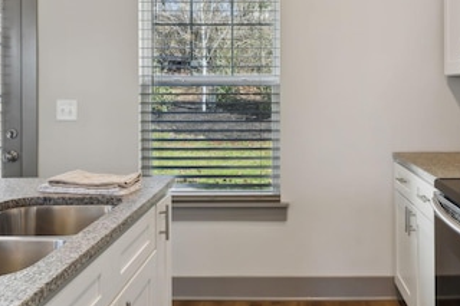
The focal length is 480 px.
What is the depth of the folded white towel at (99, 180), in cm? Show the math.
Edge pixels: (49, 178), (139, 181)
Physical size ~ 34.0 cm
Size in the image = sqrt((139 - 49)**2 + (181 - 178)**2) = 90 px
Depth = focal length * physical size / size in the image = 480 * 34.0 / 90 = 181.3 cm
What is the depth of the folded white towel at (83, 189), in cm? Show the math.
Edge pixels: (38, 188), (138, 188)
Physical size ~ 37.4 cm
Size in the image = 138 - 38 = 100 px
Depth = focal length * physical size / size in the image = 480 * 37.4 / 100 = 179.5 cm
